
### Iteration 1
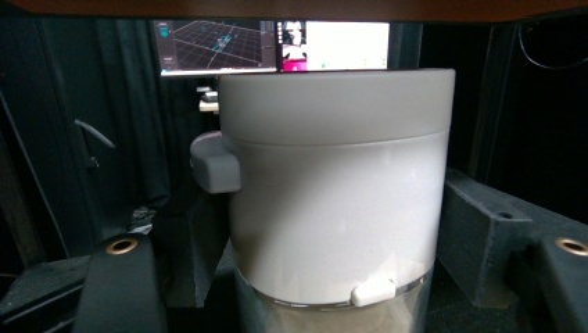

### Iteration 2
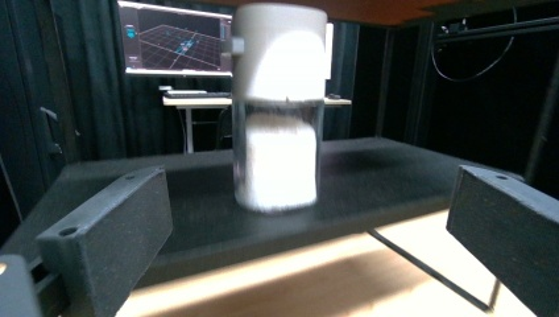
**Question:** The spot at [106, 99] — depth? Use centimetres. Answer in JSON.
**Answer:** {"estimate_cm": 176.9}

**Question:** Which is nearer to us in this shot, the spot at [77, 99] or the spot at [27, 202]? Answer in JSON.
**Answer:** {"estimate": "spot at [27, 202]"}

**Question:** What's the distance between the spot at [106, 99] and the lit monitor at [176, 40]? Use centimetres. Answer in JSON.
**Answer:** {"estimate_cm": 57.2}

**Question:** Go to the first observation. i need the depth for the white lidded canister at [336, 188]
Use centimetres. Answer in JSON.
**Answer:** {"estimate_cm": 6.9}

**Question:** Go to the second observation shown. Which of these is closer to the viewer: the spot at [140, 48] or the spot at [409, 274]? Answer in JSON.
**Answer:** {"estimate": "spot at [409, 274]"}

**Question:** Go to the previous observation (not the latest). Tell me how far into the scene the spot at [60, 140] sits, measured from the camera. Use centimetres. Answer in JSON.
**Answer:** {"estimate_cm": 112.8}

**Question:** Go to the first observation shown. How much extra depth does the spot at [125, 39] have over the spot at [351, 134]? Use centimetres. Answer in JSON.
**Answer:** {"estimate_cm": 157.2}

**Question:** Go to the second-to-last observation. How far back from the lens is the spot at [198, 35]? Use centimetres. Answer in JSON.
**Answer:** {"estimate_cm": 163.9}

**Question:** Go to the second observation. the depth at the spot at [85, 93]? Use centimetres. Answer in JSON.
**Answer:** {"estimate_cm": 170.7}

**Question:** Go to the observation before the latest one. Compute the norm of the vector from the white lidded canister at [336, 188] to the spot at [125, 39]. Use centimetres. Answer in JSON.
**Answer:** {"estimate_cm": 195.6}

